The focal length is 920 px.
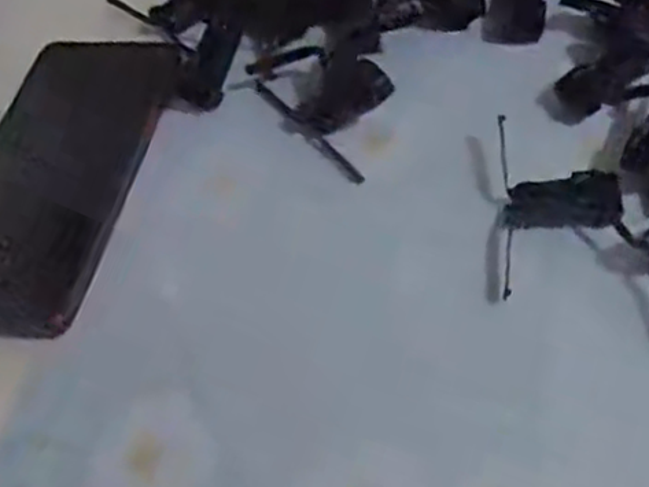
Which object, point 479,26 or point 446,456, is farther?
point 479,26

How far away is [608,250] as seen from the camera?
0.374 m

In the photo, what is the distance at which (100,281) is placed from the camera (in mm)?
407

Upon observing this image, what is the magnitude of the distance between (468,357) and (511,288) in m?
0.035

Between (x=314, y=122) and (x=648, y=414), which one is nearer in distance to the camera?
(x=648, y=414)

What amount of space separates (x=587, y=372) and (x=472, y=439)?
52 mm

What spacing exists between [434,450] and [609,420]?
0.213 ft

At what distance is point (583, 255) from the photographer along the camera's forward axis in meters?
0.375

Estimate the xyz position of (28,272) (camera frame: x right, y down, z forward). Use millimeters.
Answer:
(-124, 11, 408)

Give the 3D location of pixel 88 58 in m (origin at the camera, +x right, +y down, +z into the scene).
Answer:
(-0.119, -0.095, 0.482)

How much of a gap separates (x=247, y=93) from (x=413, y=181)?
9.9cm

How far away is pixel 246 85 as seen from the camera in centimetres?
45.6

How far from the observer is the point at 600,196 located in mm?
375

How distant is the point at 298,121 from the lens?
0.436 metres

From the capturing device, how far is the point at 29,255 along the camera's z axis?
0.410 m

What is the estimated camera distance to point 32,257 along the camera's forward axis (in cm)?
41.0

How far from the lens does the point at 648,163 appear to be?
15.20 inches

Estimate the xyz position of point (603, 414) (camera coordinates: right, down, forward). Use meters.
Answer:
(0.102, 0.063, 0.335)

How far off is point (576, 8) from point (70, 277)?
0.901ft

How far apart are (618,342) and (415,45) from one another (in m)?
0.184
